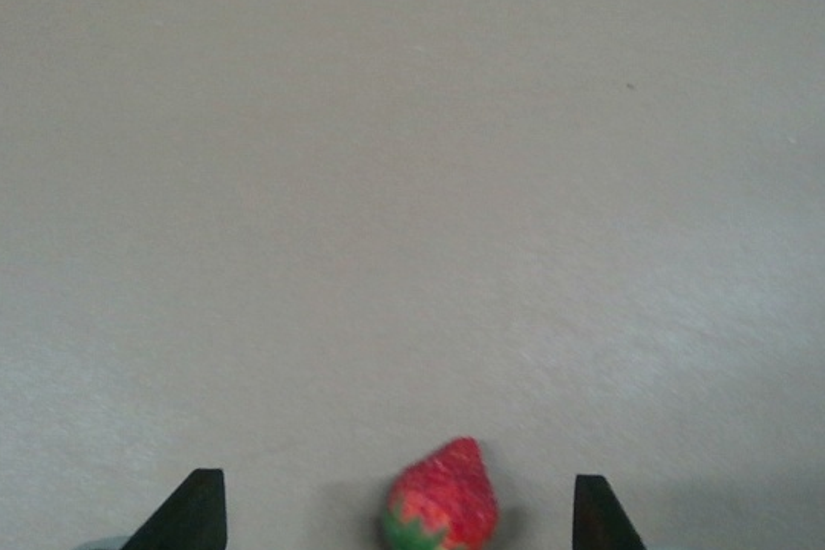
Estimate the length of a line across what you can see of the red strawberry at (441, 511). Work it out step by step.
Real span ~ 3.1 cm
Edge pixels: (385, 529), (493, 495)
Span in pixels = sqrt((493 - 385)**2 + (529 - 495)**2) = 113 px
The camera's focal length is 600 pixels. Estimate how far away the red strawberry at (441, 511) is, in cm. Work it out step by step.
Distance = focal length * real span / span in pixels = 600 * 3.1 / 113 = 16.5 cm
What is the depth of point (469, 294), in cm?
20.5
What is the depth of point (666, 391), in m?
0.195
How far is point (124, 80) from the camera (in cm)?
23.0
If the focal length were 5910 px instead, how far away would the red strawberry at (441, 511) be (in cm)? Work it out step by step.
Distance = focal length * real span / span in pixels = 5910 * 3.1 / 113 = 162.1 cm
